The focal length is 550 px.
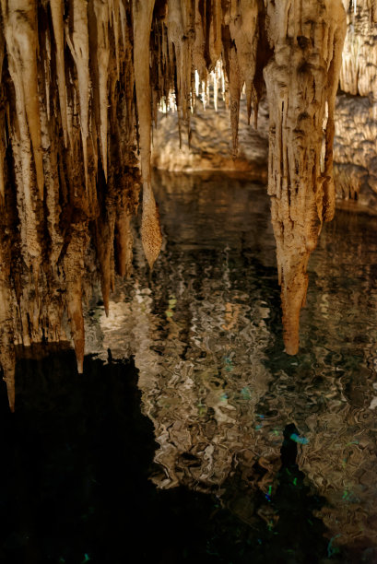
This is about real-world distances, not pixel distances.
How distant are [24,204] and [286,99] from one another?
1.41m

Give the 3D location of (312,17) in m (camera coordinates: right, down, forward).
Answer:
(0.53, -1.13, 2.37)

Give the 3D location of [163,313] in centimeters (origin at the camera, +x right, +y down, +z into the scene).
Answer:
(-25, 32, 554)

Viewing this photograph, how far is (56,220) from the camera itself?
10.5ft

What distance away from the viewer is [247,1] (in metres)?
2.72

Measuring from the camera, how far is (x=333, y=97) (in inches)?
103

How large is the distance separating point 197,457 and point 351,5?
8555mm

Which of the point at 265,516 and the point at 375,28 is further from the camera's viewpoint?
the point at 375,28

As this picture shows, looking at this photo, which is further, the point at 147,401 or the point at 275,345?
the point at 275,345

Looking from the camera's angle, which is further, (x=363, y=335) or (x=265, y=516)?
(x=363, y=335)

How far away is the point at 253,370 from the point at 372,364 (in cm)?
98

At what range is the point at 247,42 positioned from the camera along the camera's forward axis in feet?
9.53

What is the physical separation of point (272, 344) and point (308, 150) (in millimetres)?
2668

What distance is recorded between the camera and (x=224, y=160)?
14273mm

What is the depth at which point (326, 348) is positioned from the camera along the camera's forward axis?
4746mm

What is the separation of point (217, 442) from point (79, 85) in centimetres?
227

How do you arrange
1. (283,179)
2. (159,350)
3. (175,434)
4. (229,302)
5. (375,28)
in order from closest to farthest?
(283,179)
(175,434)
(159,350)
(229,302)
(375,28)

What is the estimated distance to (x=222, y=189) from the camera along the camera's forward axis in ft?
39.3

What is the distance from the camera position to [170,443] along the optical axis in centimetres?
353

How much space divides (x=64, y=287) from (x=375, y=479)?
2.42 m

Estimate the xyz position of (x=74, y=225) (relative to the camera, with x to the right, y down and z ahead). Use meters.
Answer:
(-0.67, -0.33, 3.25)

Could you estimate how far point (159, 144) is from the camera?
1482 cm

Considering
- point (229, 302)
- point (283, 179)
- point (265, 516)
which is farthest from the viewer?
point (229, 302)
